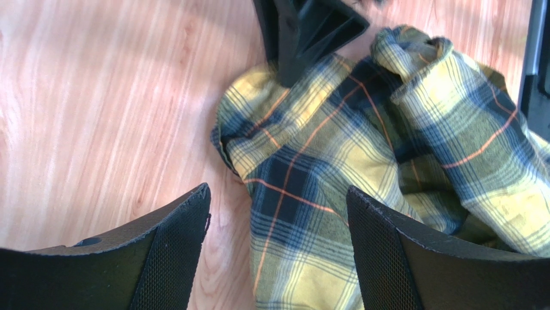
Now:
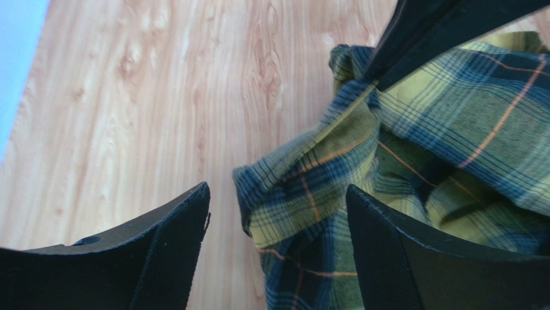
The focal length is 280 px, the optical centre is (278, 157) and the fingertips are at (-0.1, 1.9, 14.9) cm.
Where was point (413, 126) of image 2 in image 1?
[432, 124]
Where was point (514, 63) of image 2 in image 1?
[502, 101]
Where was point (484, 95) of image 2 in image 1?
[483, 119]
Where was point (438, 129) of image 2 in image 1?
[448, 134]
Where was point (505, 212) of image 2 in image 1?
[439, 199]
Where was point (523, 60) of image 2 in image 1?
[507, 102]
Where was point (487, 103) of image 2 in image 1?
[483, 127]
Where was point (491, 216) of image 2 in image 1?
[432, 199]
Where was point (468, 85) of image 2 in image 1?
[473, 106]
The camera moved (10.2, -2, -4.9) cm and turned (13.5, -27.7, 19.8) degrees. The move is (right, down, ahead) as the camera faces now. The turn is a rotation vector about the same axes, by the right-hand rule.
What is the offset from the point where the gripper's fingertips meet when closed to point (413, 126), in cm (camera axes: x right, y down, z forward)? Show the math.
Same point in image 1: (432, 124)
Lens distortion: small
Without the rotation = (432, 124) rotated by (-13.5, 27.7, -19.8) degrees = (661, 83)
Shift in x = 661 - 413 = 248 px
Pixels from centre = 661 - 278 = 383 px
Depth = (focal length * move right - pixels from centre * move ahead) / shift = (280 * 10.2 - 383 * (-4.9)) / 248 = (2856 - (-1876.7)) / 248 = 4732.7 / 248 = 19.1 cm
Right of the camera = (x - centre x) * depth / focal length = (413 - 278) * 19.1 / 280 = 9.2 cm
Down from the camera = (y - centre y) * depth / focal length = (126 - 157) * 19.1 / 280 = -2.1 cm
Offset = (right, down, depth) - fingertips = (9.2, -2.1, 19.1) - (-0.1, 1.9, 14.9) = (9.3, -4.0, 4.2) cm
Would the fingertips close on that exact spot? no
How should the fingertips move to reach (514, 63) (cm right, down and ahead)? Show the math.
Same point in image 1: (502, 101)
Lens distortion: small
Without the rotation = (502, 101) rotated by (-13.5, 27.7, -19.8) degrees = (800, -7)
Shift in x = 800 - 514 = 286 px
Pixels from centre = 800 - 278 = 522 px
Depth = (focal length * move right - pixels from centre * move ahead) / shift = (280 * 10.2 - 522 * (-4.9)) / 286 = (2856 - (-2557.8)) / 286 = 5413.8 / 286 = 18.9 cm
Right of the camera ≈ 16.2 cm
Down from the camera ≈ -6.5 cm
Offset = (right, down, depth) - fingertips = (16.2, -6.5, 18.9) - (-0.1, 1.9, 14.9) = (16.3, -8.4, 4.0) cm
Would the fingertips close on that exact spot? no
